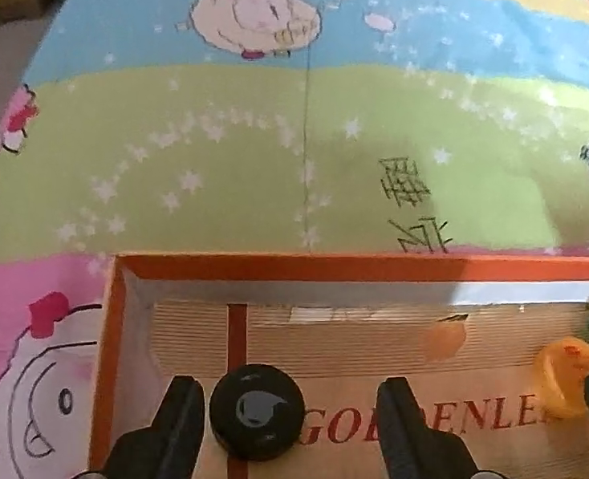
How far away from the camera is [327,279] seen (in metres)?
0.163

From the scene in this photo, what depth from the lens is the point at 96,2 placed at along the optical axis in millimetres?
320

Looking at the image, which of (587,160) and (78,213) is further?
(587,160)

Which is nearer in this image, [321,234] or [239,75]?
[321,234]

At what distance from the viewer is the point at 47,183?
0.696ft

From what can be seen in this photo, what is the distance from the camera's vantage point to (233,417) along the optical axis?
14.2 centimetres

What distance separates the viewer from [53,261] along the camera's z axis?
0.186 m

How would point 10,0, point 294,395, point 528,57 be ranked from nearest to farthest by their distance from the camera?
point 294,395 < point 528,57 < point 10,0

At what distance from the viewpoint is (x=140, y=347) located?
0.514 ft

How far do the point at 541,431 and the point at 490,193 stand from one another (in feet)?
0.378

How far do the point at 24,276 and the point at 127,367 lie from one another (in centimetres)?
7.3

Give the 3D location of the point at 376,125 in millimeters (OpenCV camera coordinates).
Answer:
(42, -58, 246)

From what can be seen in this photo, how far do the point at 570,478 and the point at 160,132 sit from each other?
235 millimetres

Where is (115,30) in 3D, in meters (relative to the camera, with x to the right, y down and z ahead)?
(-0.118, -0.139, 0.293)

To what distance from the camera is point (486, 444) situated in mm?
152

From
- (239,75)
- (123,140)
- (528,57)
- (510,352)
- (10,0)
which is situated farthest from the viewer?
(10,0)

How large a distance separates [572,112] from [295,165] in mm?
191

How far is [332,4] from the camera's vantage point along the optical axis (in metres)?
0.323

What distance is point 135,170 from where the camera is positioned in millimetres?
218

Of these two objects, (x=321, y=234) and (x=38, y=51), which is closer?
(x=321, y=234)

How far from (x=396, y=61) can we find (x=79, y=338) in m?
0.233

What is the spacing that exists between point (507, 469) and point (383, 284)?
8.0cm

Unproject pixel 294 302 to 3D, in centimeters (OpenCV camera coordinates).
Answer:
(0.0, 2.2, 17.3)
